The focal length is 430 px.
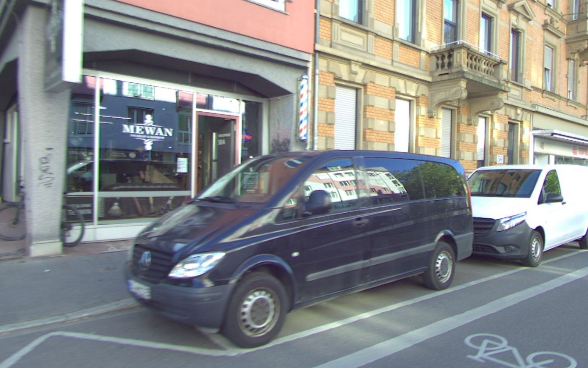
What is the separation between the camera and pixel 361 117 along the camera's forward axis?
1160cm

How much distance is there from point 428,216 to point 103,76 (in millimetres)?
6394

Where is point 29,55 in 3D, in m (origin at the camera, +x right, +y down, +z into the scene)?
(-4.06, -1.89, 6.57)

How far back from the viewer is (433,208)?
567cm

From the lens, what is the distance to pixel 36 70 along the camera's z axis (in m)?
6.63

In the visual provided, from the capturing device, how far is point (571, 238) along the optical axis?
900cm

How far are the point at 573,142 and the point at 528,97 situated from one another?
220 inches

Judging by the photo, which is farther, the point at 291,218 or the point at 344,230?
the point at 344,230

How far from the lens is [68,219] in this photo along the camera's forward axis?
7.71 m

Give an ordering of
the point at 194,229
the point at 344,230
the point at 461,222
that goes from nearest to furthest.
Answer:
the point at 194,229 → the point at 344,230 → the point at 461,222

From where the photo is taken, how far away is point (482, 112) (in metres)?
15.9

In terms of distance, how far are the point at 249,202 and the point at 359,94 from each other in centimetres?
819

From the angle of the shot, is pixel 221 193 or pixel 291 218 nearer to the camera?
pixel 291 218

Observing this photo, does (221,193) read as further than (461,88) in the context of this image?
No

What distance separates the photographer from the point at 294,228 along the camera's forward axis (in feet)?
13.7

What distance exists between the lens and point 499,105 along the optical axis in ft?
46.9

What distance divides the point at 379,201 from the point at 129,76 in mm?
5873

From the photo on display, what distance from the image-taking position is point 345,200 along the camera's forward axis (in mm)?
4996

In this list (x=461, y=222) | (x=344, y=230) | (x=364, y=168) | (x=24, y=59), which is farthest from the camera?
(x=24, y=59)

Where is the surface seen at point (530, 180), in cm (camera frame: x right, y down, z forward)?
(501, -7, 903)

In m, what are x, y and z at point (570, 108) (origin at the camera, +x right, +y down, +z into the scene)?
(13.66, -3.56, 20.96)

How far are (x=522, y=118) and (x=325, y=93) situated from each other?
11.5 meters

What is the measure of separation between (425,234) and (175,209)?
3206 mm
